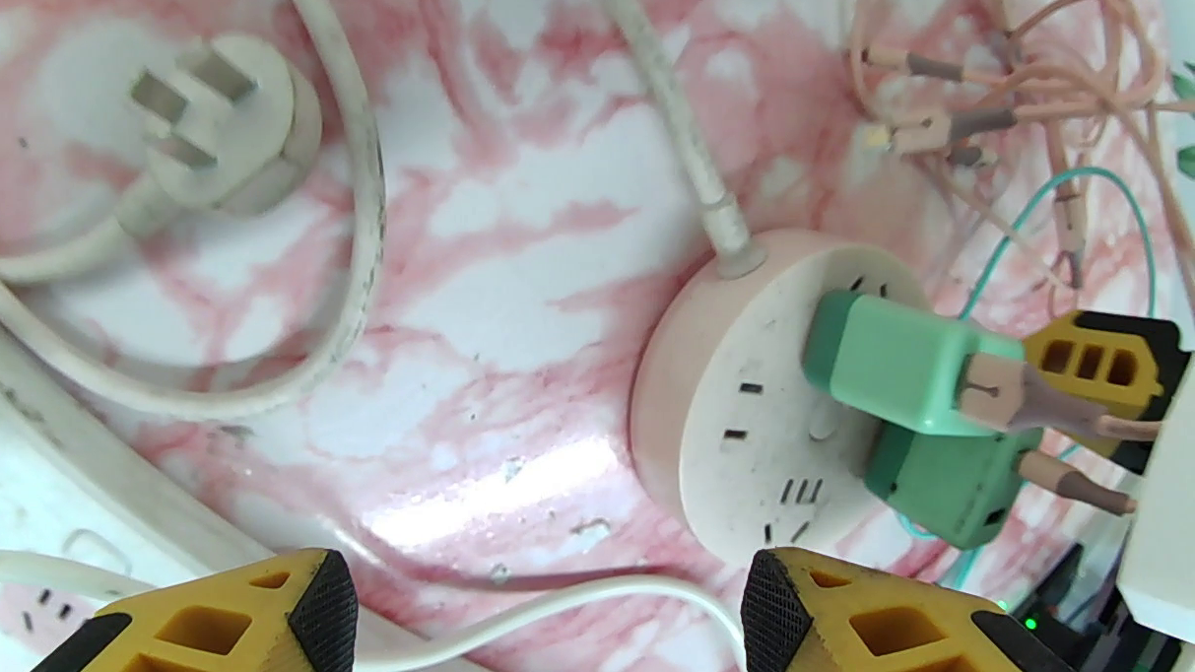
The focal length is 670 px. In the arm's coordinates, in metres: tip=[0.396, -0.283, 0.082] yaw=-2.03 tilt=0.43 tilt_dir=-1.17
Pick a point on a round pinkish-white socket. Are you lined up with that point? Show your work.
Round pinkish-white socket: at (722, 379)
Going straight down, the gripper lands at: (423, 396)
Gap right in the image ≈ 0.068 m
Gap up in the image ≈ 0.006 m
Image right, in the arm's axes = (cos(yaw), sin(yaw)) = (cos(-2.03), sin(-2.03)) = (-0.443, -0.896)
Image up, in the arm's axes = (-sin(yaw), cos(yaw)) = (0.896, -0.443)
Move = gap right × image right + gap up × image up = 0.068 × (-0.443, -0.896) + 0.006 × (0.896, -0.443) = (-0.025, -0.064) m
New position = tip + move = (0.396, -0.283) + (-0.025, -0.064) = (0.371, -0.347) m
Distance to move = √((-0.025)² + (-0.064)²) = 0.069 m
Lined up (within 0.02 m)? 0.069 ≥ 0.02, so no
